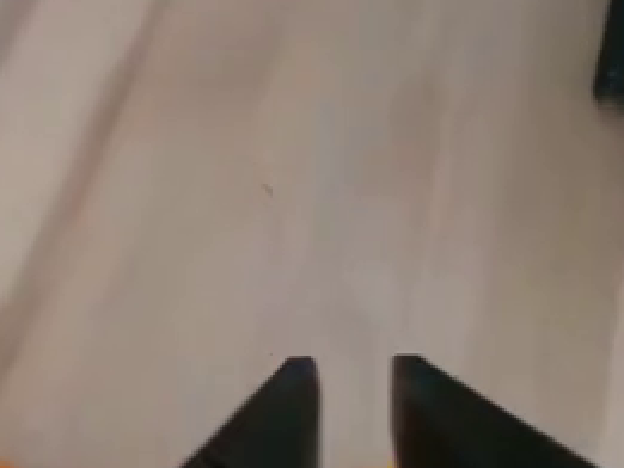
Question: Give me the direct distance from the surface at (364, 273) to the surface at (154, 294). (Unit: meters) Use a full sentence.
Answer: The surface at (364, 273) and the surface at (154, 294) are 0.072m apart.

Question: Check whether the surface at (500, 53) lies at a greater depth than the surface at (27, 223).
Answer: Yep

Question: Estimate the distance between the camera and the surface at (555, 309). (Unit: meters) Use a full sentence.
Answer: From the lens, the surface at (555, 309) is about 0.268m away.

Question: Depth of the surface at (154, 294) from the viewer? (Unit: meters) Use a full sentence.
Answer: From where the picture was taken, the surface at (154, 294) is about 0.255m away.

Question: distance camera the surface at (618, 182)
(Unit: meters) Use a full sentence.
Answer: The surface at (618, 182) appears at a camera distance of 0.290m.

